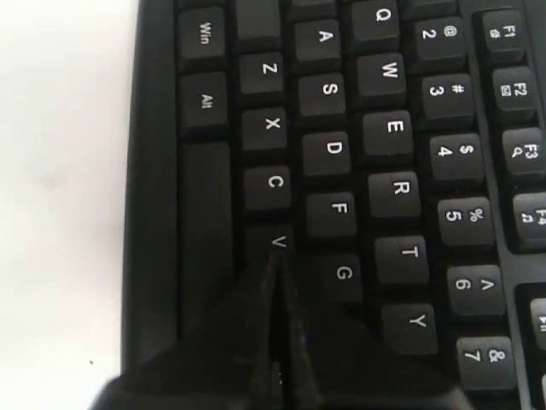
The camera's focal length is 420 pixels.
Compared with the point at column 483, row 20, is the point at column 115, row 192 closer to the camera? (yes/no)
No
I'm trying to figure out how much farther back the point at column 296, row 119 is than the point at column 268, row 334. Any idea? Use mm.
The point at column 296, row 119 is 62 mm farther back.
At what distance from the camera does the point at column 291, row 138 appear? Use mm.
The point at column 291, row 138 sits about 136 mm away.
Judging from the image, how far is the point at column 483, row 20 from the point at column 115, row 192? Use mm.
That's roughly 140 mm.
